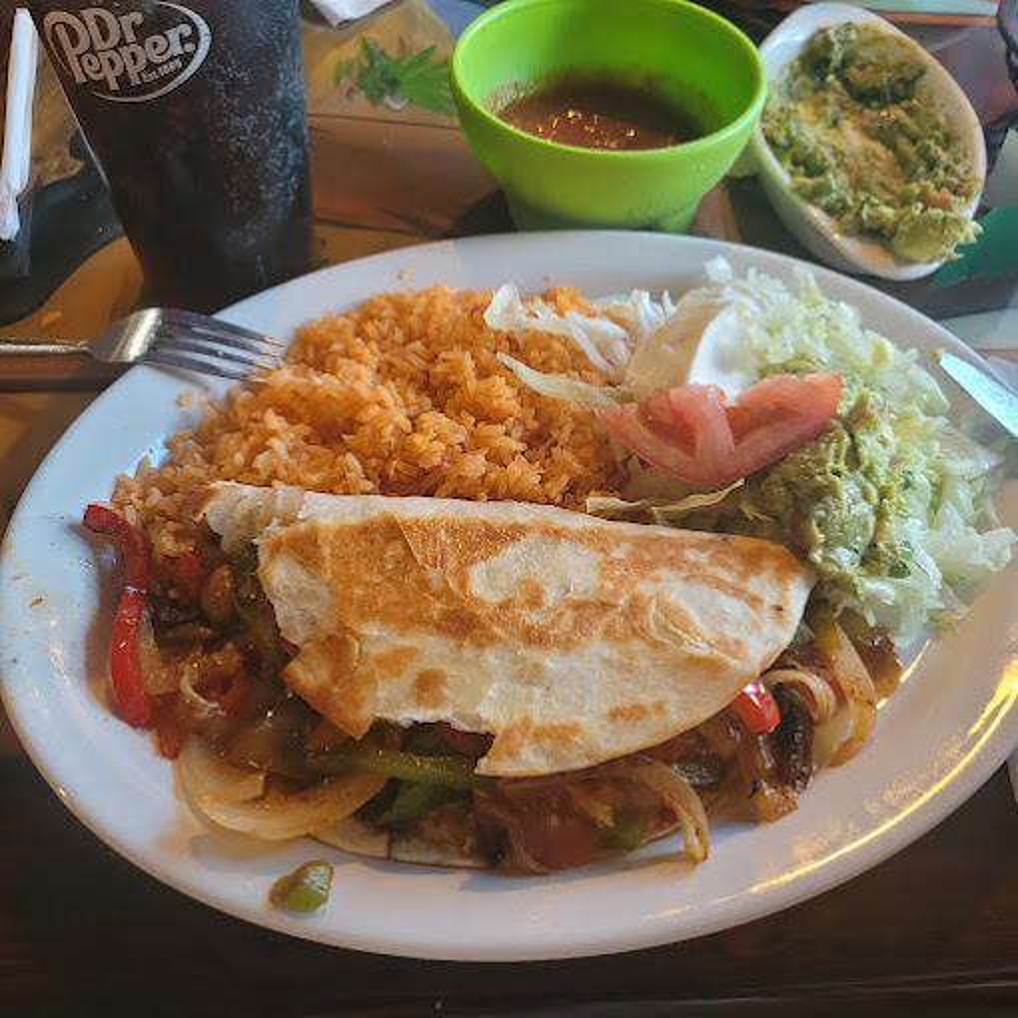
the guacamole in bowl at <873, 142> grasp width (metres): 0.065
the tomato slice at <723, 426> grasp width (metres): 0.029
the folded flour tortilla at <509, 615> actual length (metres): 0.151
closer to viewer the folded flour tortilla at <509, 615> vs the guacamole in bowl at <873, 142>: folded flour tortilla
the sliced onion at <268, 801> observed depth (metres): 0.366
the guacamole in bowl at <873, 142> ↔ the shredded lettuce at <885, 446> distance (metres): 0.194
